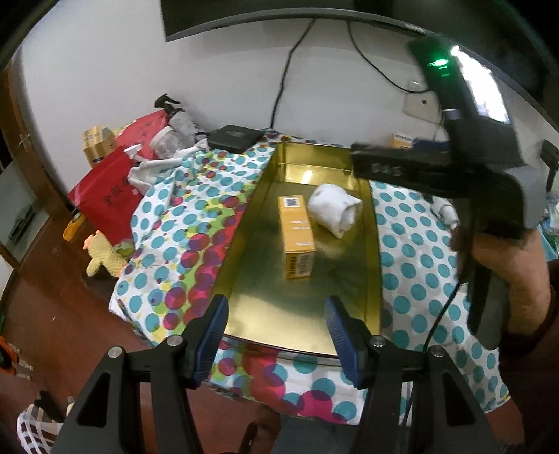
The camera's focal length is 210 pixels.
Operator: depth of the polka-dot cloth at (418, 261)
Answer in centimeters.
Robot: Its depth is about 25.1 cm.
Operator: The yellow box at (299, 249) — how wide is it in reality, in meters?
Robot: Around 0.030 m, I'd say.
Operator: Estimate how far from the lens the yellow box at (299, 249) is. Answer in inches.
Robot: The camera is 8.1 in from the yellow box at (299, 249).
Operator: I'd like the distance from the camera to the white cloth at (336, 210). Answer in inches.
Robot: Roughly 9.8 in.
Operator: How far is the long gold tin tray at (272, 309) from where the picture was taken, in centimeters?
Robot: The long gold tin tray at (272, 309) sits about 22.1 cm away.
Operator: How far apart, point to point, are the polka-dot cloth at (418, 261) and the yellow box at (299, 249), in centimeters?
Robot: Looks like 18.3 cm.
